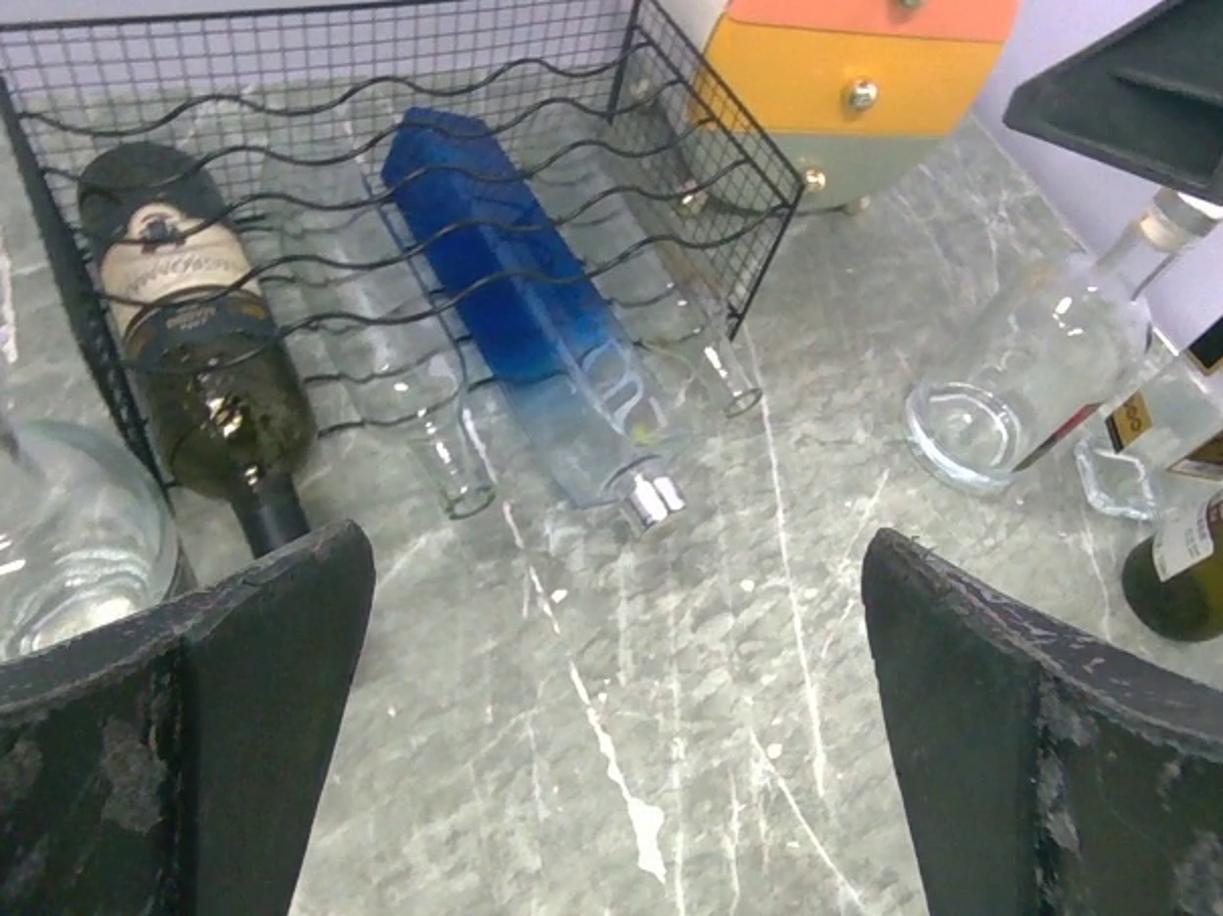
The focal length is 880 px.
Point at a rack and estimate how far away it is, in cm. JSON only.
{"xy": [263, 87], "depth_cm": 63.8}
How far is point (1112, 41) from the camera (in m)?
0.247
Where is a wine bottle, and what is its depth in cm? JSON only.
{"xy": [203, 350], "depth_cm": 42.0}
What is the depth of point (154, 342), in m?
0.420
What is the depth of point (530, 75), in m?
0.716
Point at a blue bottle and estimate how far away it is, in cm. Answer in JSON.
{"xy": [554, 344], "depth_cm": 48.1}
